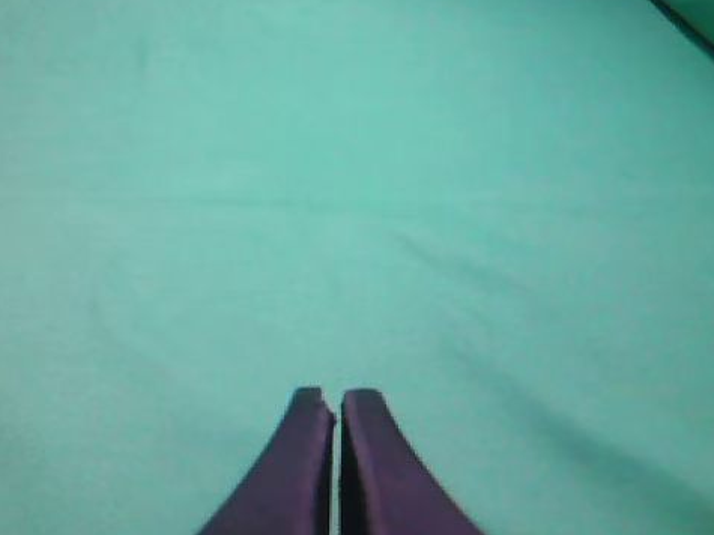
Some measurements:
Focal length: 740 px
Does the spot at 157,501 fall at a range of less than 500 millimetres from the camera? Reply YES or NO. YES
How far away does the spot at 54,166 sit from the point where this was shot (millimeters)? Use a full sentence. In this image, the depth of the spot at 54,166 is roughly 409 millimetres.
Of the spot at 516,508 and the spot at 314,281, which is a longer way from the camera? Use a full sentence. Of the spot at 516,508 and the spot at 314,281, the one sitting further away is the spot at 314,281.
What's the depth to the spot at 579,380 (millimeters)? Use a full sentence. The spot at 579,380 has a depth from the camera of 303 millimetres.
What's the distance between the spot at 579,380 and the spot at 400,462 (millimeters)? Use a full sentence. Measured in 3D, the distance from the spot at 579,380 to the spot at 400,462 is 228 millimetres.
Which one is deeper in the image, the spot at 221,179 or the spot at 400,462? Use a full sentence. Of the spot at 400,462 and the spot at 221,179, the one with the larger depth is the spot at 221,179.
